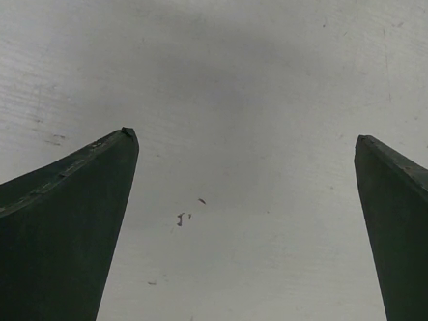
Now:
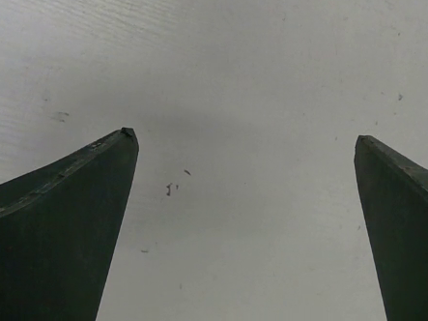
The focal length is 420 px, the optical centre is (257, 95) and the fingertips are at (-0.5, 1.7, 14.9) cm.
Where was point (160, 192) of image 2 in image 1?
[170, 222]
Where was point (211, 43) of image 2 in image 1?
[233, 54]
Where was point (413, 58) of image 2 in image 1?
out of view
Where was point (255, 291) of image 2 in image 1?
out of view
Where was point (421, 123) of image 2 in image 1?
out of view
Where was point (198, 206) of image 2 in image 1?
[213, 236]
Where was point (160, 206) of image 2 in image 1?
[170, 236]
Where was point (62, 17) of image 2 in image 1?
[54, 26]
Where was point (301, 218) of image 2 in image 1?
[331, 250]
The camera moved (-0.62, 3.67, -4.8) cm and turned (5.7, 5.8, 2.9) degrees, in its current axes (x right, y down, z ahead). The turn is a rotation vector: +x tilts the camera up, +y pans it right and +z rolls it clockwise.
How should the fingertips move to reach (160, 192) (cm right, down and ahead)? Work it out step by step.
Same point in image 1: (170, 222)
Lens distortion: small
Without the rotation = (170, 222) rotated by (-5.7, -5.8, -2.9) degrees = (129, 279)
Parallax in y = 279 - 192 = 87 px
Pixels from centre = 279 - 95 = 184 px
Depth = (focal length × move down - pixels from centre × move ahead) / parallax = (420 × 3.67 - 184 × (-4.8)) / 87 = (1541.4 - (-883.2)) / 87 = 2424.6 / 87 = 27.9 cm
Right of the camera = (x - centre x) × depth / focal length = (160 - 257) × 27.9 / 420 = -6.4 cm
Down from the camera = (y - centre y) × depth / focal length = (192 - 95) × 27.9 / 420 = 6.4 cm
From the fingertips = (right, down, depth) - fingertips = (-6.4, 6.4, 27.9) - (-0.5, 1.7, 14.9) = (-5.9, 4.7, 13.0) cm
Is that point where the fingertips would close? no
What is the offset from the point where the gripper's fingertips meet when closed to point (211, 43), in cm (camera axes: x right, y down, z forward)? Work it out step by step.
Same point in image 1: (233, 54)
Lens distortion: small
Without the rotation = (233, 54) rotated by (-5.7, -5.8, -2.9) degrees = (189, 98)
Parallax in y = 98 - 43 = 55 px
Pixels from centre = 98 - 95 = 3 px
Depth = (focal length × move down - pixels from centre × move ahead) / parallax = (420 × 3.67 - 3 × (-4.8)) / 55 = (1541.4 - (-14.4)) / 55 = 1555.8 / 55 = 28.3 cm
Right of the camera = (x - centre x) × depth / focal length = (211 - 257) × 28.3 / 420 = -3.1 cm
Down from the camera = (y - centre y) × depth / focal length = (43 - 95) × 28.3 / 420 = -3.5 cm
From the fingertips = (right, down, depth) - fingertips = (-3.1, -3.5, 28.3) - (-0.5, 1.7, 14.9) = (-2.6, -5.2, 13.4) cm
Is that point where the fingertips would close? no
